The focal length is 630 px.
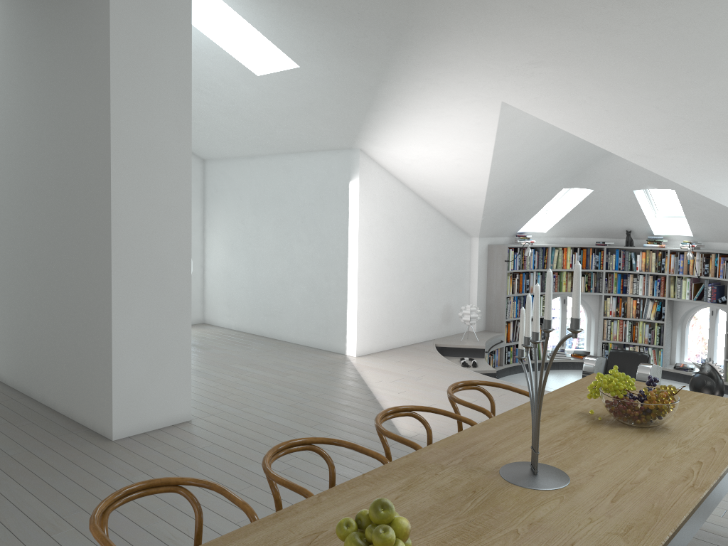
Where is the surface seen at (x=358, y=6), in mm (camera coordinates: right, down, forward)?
(-43, -2002, 5085)

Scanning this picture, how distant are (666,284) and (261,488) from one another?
7.93 m

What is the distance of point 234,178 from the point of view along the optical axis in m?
9.52

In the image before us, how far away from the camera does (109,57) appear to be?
474 centimetres

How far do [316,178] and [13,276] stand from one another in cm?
373

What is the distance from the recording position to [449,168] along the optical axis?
7592mm

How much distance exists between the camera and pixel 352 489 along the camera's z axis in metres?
2.29

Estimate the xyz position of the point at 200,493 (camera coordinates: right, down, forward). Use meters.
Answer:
(-1.05, 1.53, 4.02)

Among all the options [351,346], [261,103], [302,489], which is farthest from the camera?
[351,346]

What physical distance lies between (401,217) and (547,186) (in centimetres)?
212

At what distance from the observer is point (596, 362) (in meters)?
8.28

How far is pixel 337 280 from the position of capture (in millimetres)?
8134

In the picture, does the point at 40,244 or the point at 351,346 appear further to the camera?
the point at 351,346

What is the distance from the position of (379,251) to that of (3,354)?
4.39 metres

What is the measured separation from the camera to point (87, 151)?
5.03 metres

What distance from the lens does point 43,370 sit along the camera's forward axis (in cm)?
579

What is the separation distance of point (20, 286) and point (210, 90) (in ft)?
9.93

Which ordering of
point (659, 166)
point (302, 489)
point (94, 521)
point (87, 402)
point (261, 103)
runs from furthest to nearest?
point (261, 103) → point (659, 166) → point (87, 402) → point (302, 489) → point (94, 521)

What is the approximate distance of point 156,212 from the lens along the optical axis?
16.7ft

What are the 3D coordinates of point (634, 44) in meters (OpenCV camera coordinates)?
(1.96, -1.52, 4.57)

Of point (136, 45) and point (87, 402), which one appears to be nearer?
point (136, 45)

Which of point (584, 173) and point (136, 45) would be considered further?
point (584, 173)

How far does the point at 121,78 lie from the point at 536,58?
3.25m
